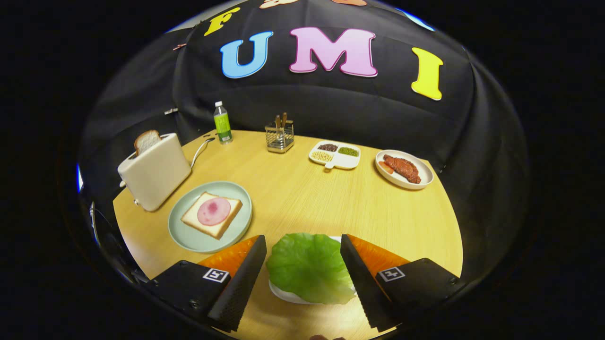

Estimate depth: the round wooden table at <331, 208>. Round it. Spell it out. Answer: thirty-one centimetres
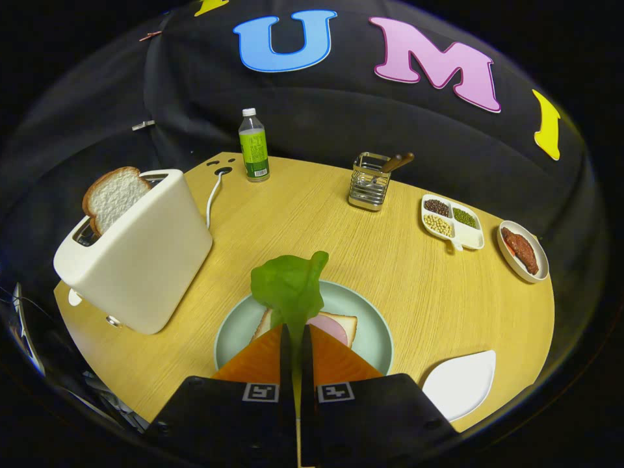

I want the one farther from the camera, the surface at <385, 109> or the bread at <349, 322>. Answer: the surface at <385, 109>
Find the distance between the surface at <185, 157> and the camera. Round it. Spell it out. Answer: eighty-one centimetres
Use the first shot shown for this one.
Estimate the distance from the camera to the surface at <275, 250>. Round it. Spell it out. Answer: twenty-one centimetres
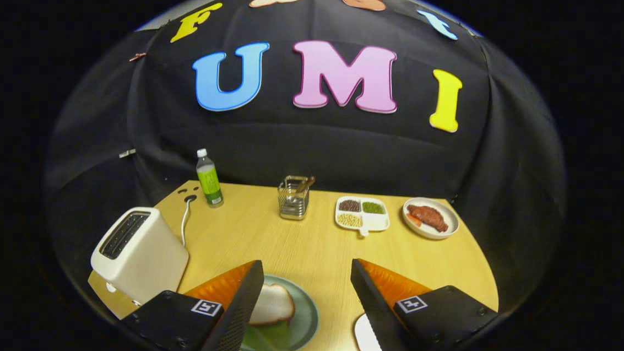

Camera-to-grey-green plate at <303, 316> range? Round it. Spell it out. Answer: twenty-one centimetres
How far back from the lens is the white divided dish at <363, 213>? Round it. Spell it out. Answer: forty-nine centimetres
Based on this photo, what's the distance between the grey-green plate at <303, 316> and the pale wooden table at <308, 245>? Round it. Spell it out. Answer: twenty-one centimetres
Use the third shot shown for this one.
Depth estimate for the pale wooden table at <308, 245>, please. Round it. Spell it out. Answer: forty centimetres
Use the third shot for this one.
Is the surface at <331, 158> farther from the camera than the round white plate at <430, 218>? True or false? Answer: true
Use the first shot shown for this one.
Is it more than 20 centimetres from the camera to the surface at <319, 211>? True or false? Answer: true
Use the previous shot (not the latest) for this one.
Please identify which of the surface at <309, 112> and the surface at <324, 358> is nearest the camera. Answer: the surface at <324, 358>
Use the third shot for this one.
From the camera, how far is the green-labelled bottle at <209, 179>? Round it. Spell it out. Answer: fifty centimetres
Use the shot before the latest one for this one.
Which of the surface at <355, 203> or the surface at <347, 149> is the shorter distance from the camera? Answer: the surface at <355, 203>
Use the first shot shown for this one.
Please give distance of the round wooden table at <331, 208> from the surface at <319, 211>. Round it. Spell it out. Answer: three centimetres
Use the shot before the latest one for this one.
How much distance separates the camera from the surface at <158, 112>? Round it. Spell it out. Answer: fifty-nine centimetres
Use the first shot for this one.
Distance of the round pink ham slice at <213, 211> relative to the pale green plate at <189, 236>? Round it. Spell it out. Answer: nine centimetres
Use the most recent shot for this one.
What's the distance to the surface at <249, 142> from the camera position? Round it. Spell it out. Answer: sixty-six centimetres
